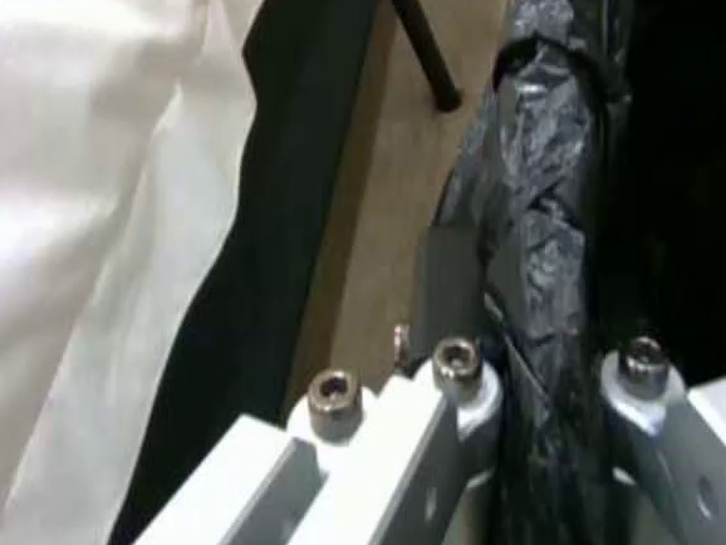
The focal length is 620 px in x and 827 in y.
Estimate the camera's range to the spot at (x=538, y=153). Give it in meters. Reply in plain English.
The distance between the lens and the spot at (x=538, y=153) is 0.101 m.

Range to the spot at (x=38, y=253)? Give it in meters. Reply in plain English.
Looking through the camera, the spot at (x=38, y=253) is about 0.181 m away.

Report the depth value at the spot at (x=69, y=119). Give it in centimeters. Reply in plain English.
The spot at (x=69, y=119) sits 18.5 cm from the camera.

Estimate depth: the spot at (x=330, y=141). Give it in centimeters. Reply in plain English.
The distance between the lens and the spot at (x=330, y=141) is 41.3 cm.

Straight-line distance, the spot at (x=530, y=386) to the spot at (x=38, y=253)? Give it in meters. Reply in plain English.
As the crow flies, the spot at (x=530, y=386) to the spot at (x=38, y=253) is 0.145 m.

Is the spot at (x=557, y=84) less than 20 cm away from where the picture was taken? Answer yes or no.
yes

